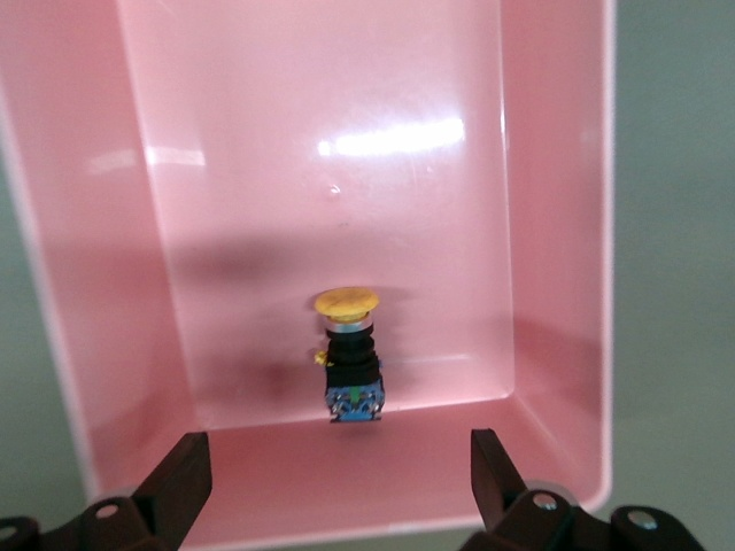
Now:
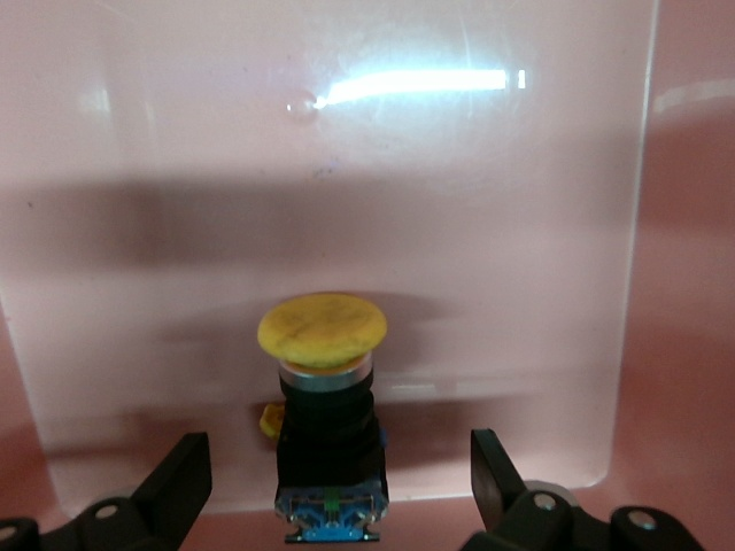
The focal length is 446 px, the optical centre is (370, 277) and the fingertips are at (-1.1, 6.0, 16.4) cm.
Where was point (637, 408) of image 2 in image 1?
[525, 355]
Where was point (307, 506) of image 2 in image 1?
[342, 400]
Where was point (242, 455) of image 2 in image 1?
[304, 381]
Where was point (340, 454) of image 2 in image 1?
[358, 368]
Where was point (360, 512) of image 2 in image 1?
[370, 402]
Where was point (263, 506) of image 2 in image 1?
[315, 415]
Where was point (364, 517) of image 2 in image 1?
[372, 405]
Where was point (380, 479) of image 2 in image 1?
[380, 383]
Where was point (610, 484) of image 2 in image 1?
[516, 396]
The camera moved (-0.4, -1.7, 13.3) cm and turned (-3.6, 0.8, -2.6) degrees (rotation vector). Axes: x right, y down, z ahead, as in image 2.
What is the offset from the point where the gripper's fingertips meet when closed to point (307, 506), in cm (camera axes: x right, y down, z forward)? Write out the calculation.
Match in image 1: (342, 400)
Lens distortion: small
Corrected for the turn = (342, 400) rotated by (3.6, -0.8, 2.6) degrees = (331, 369)
Parallax in y = 369 - 506 = -137 px
Pixels from centre = 369 - 277 = 92 px
Depth = (focal length × move down - pixels from centre × move ahead) / parallax = (446 × (-1.7) - 92 × 13.3) / (-137) = (-758.2 - 1223.6) / (-137) = -1981.8 / (-137) = 14.5 cm
Right of the camera = (x - centre x) × depth / focal length = (307 - 370) × 14.5 / 446 = -2.0 cm
Down from the camera = (y - centre y) × depth / focal length = (506 - 277) × 14.5 / 446 = 7.4 cm
From the fingertips = (right, down, depth) - fingertips = (-2.0, 7.4, 14.5) - (-1.1, 6.0, 16.4) = (-0.9, 1.4, -1.9) cm
Is that point where the fingertips would close? maybe
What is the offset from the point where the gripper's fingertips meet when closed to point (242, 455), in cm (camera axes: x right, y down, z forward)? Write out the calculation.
Match in image 1: (304, 381)
Lens distortion: small
Corrected for the turn = (304, 381) rotated by (3.6, -0.8, 2.6) degrees = (295, 349)
Parallax in y = 349 - 455 = -106 px
Pixels from centre = 349 - 277 = 72 px
Depth = (focal length × move down - pixels from centre × move ahead) / parallax = (446 × (-1.7) - 72 × 13.3) / (-106) = (-758.2 - 957.6) / (-106) = -1715.8 / (-106) = 16.2 cm
Right of the camera = (x - centre x) × depth / focal length = (242 - 370) × 16.2 / 446 = -4.6 cm
Down from the camera = (y - centre y) × depth / focal length = (455 - 277) × 16.2 / 446 = 6.5 cm
From the fingertips = (right, down, depth) - fingertips = (-4.6, 6.5, 16.2) - (-1.1, 6.0, 16.4) = (-3.5, 0.5, -0.2) cm
Is that point where the fingertips would close? maybe
